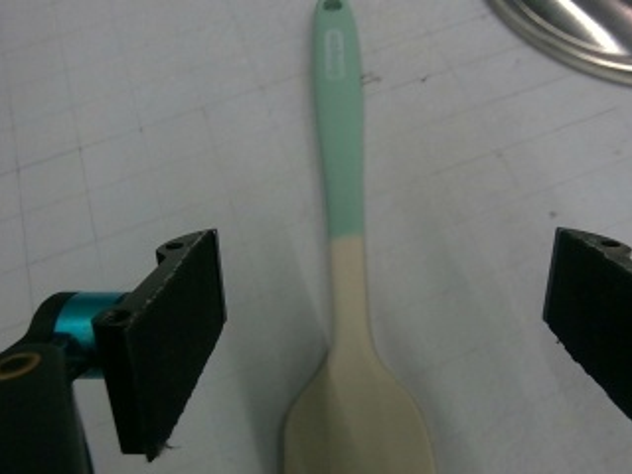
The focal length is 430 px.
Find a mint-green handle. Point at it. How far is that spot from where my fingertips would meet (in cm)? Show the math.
Where the fingertips would meet: at (373, 261), depth: about 11.2 cm
Mint-green handle: at (338, 89), depth: about 16.4 cm
Forward = object depth - fingertip depth = 16.4 - 11.2 = 5.2 cm
Right of the fingertips: about -0.9 cm
Down from the fingertips: about -6.3 cm
Total distance = sqrt(forward^2 + right^2 + down^2) = sqrt(5.2^2 + (-0.9)^2 + (-6.3)^2) = 8.2 cm
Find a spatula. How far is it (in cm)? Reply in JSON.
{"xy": [356, 429], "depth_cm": 12.3}
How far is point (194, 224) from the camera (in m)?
0.150
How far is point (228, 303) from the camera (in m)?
0.139
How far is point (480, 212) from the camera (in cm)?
14.6
